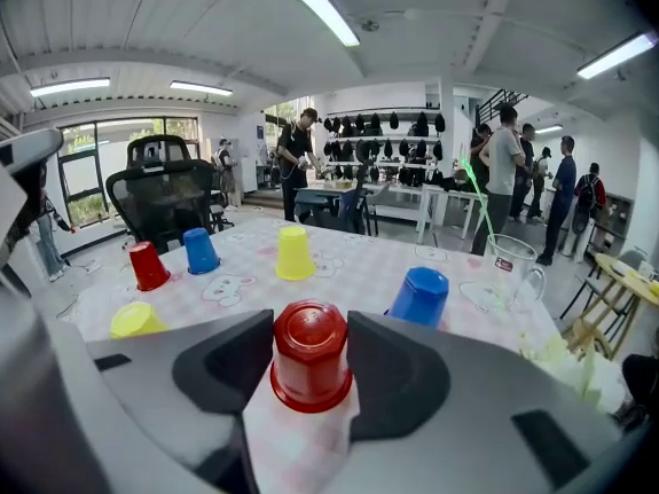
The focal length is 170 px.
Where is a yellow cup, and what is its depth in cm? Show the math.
Position in the image: (297, 265)
Opposite edges: (279, 253), (310, 253)
Size in the image = 310 − 279 = 31 px
True size ≈ 5.3 cm
Depth = focal length × true size ÷ size in the image = 170 × 5.3 ÷ 31 = 29.1 cm
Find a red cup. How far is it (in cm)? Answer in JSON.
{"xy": [310, 370], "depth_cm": 8.1}
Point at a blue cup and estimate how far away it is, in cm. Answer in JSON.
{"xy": [203, 257], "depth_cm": 30.2}
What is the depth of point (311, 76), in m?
2.909
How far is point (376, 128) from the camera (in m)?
2.521
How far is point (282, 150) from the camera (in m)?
2.158
